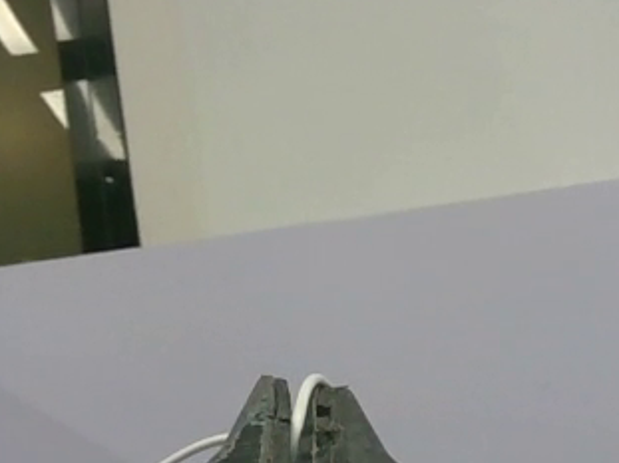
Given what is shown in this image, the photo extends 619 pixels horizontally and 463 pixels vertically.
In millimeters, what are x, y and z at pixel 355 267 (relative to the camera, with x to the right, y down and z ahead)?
(40, 32, 747)

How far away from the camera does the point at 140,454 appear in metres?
0.723

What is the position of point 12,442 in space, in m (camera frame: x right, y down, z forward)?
(-0.252, 0.180, 0.722)

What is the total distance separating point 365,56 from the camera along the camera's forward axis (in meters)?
0.861

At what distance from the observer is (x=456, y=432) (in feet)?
2.395

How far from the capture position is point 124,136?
851mm

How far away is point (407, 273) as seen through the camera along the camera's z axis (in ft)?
2.452

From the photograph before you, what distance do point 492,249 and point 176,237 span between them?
302mm

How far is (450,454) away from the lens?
2.387ft

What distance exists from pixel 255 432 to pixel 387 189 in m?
0.739

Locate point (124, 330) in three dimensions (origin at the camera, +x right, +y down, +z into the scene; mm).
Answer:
(-158, 86, 736)

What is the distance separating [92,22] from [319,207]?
289mm

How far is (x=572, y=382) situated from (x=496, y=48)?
13.35 inches

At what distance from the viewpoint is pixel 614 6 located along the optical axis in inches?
34.19

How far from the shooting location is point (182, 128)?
85.2 cm

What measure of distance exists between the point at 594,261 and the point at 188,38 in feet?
1.450

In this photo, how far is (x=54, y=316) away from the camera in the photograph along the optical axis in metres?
0.737
